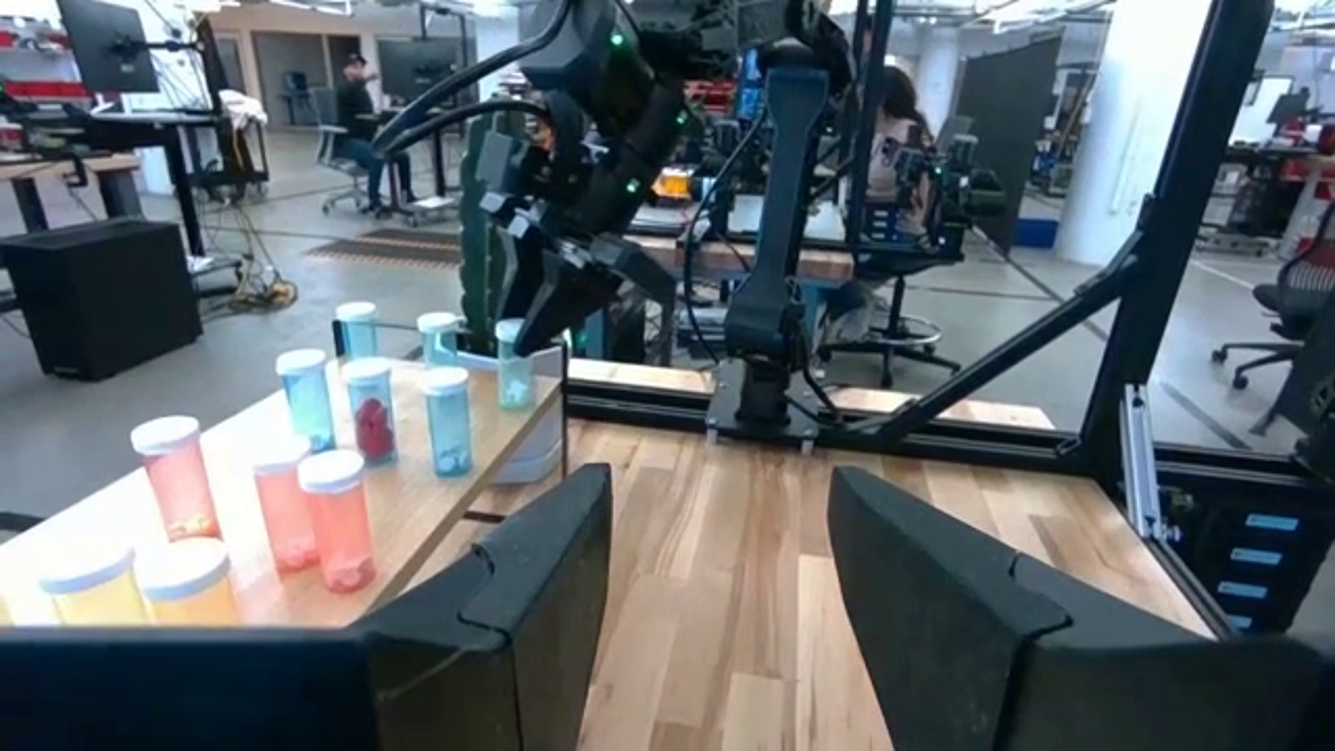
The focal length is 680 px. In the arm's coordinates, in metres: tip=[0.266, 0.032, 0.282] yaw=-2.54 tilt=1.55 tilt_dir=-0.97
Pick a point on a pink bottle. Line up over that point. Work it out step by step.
Pink bottle: pixel (284, 507)
Where the gripper would land: below the image
Offset right in the image ≈ -0.184 m
Offset up in the image ≈ 0.171 m
Image right, in the arm's axes = (cos(yaw), sin(yaw)) = (cos(-2.54), sin(-2.54)) = (-0.824, -0.566)
Image up, in the arm's axes = (-sin(yaw), cos(yaw)) = (0.566, -0.824)
Move = offset right · image right + offset up · image up = -0.184 · (-0.824, -0.566) + 0.171 · (0.566, -0.824) = (0.248, -0.037) m
New position = tip + move = (0.266, 0.032) + (0.248, -0.037) = (0.514, -0.005) m
Distance to move = √(0.248² + (-0.037)²) = 0.251 m
Lined up before the move (within 0.02 m)? 0.251 ≥ 0.02, so no
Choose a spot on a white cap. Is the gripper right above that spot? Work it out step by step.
White cap: pixel (182, 566)
Where the gripper would land: below the image
Offset right in the image ≈ -0.173 m
Offset up in the image ≈ 0.094 m
Image right, in the arm's axes = (cos(yaw), sin(yaw)) = (cos(-2.54), sin(-2.54)) = (-0.824, -0.566)
Image up, in the arm's axes = (-sin(yaw), cos(yaw)) = (0.566, -0.824)
Move = offset right · image right + offset up · image up = -0.173 · (-0.824, -0.566) + 0.094 · (0.566, -0.824) = (0.196, 0.020) m
New position = tip + move = (0.266, 0.032) + (0.196, 0.020) = (0.462, 0.052) m
Distance to move = √(0.196² + 0.020²) = 0.197 m
Lined up (within 0.02 m)? 0.197 ≥ 0.02, so no
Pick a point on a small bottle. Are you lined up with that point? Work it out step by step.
Small bottle: pixel (330, 470)
Where the gripper would land: below the image
Offset right in the image ≈ -0.155 m
Offset up in the image ≈ 0.162 m
Image right, in the arm's axes = (cos(yaw), sin(yaw)) = (cos(-2.54), sin(-2.54)) = (-0.824, -0.566)
Image up, in the arm's axes = (-sin(yaw), cos(yaw)) = (0.566, -0.824)
Move = offset right · image right + offset up · image up = -0.155 · (-0.824, -0.566) + 0.162 · (0.566, -0.824) = (0.219, -0.046) m
New position = tip + move = (0.266, 0.032) + (0.219, -0.046) = (0.485, -0.014) m
Distance to move = √(0.219² + (-0.046)²) = 0.224 m
Lined up (within 0.02 m)? 0.224 ≥ 0.02, so no
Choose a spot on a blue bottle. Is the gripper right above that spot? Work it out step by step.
Blue bottle: pixel (299, 366)
Where the gripper would land: below the image
Offset right in the image ≈ -0.229 m
Offset up in the image ≈ 0.280 m
Image right, in the arm's axes = (cos(yaw), sin(yaw)) = (cos(-2.54), sin(-2.54)) = (-0.824, -0.566)
Image up, in the arm's axes = (-sin(yaw), cos(yaw)) = (0.566, -0.824)
Move = offset right · image right + offset up · image up = -0.229 · (-0.824, -0.566) + 0.280 · (0.566, -0.824) = (0.347, -0.101) m
New position = tip + move = (0.266, 0.032) + (0.347, -0.101) = (0.613, -0.069) m
Distance to move = √(0.347² + (-0.101)²) = 0.361 m
Lined up (within 0.02 m)? 0.361 ≥ 0.02, so no
